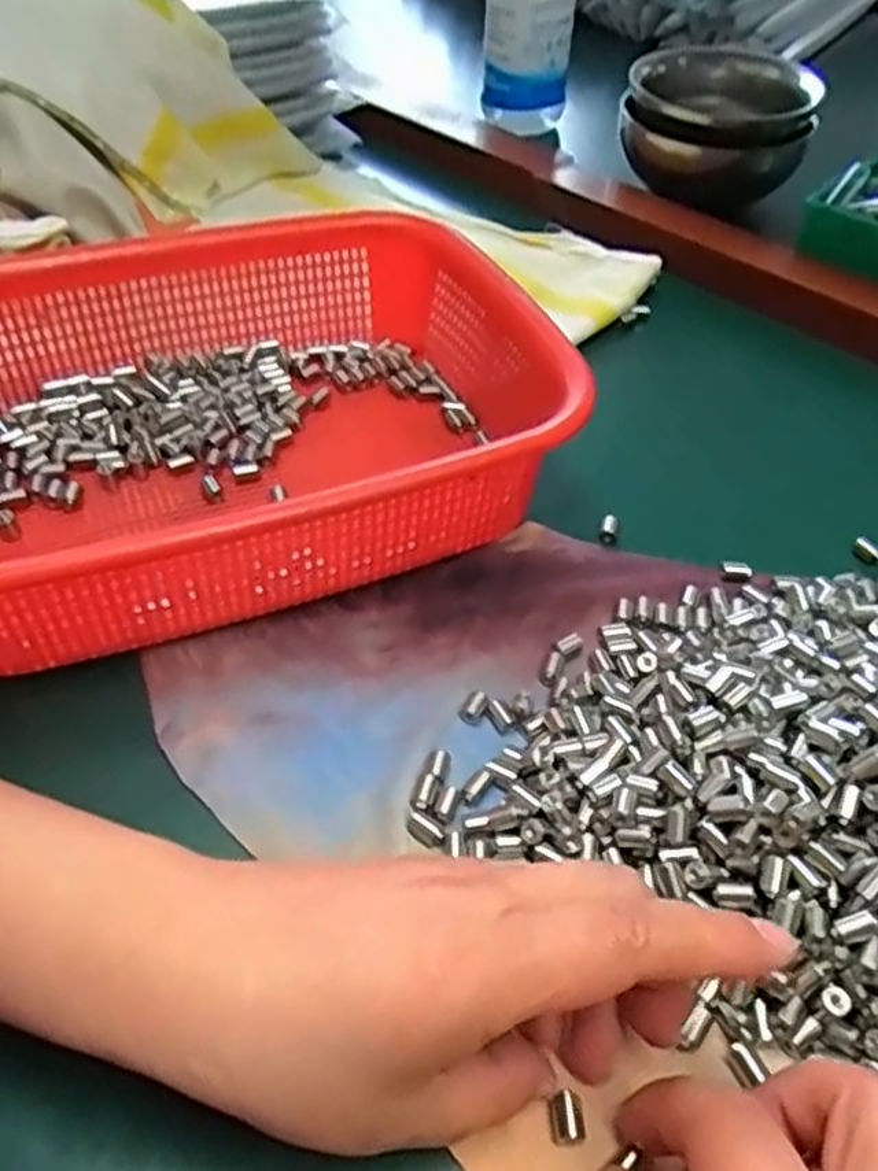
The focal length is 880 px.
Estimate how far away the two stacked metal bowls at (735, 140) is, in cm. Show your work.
Edge pixels: (618, 127), (818, 127)
Physical size ≈ 14.1 cm
Size in pixels = 818 - 618 = 200 px
Depth = focal length × physical size / size in pixels = 880 × 14.1 / 200 = 62.0 cm
